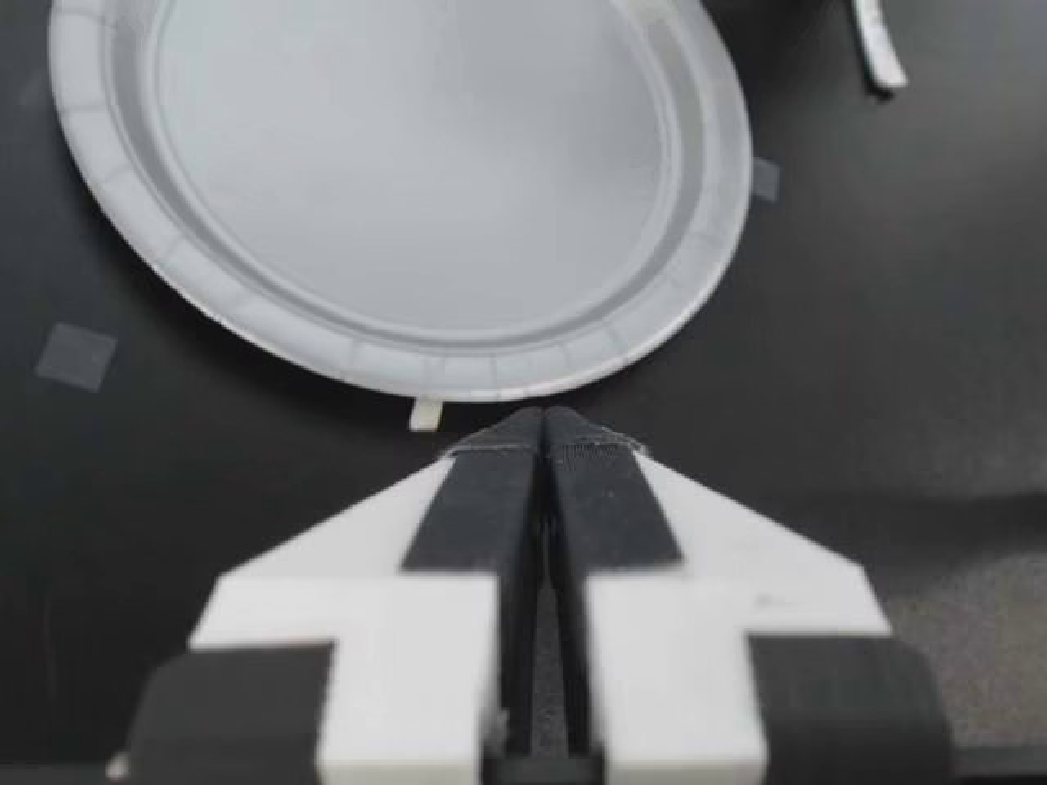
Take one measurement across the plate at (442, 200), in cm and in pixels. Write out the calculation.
Physical span ≈ 23.9 cm
Edges: (97, 200), (748, 200)
Span in the image = 748 - 97 = 651 px
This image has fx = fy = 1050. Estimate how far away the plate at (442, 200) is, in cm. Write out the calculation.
Distance from the camera = focal length × physical span / span in the image = 1050 × 23.9 / 651 = 38.5 cm
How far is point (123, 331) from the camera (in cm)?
33.1
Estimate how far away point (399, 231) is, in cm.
37.3
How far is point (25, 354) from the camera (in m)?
0.318
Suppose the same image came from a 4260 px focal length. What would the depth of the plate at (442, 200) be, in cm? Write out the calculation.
Distance from the camera = focal length × physical span / span in the image = 4260 × 23.9 / 651 = 156.4 cm
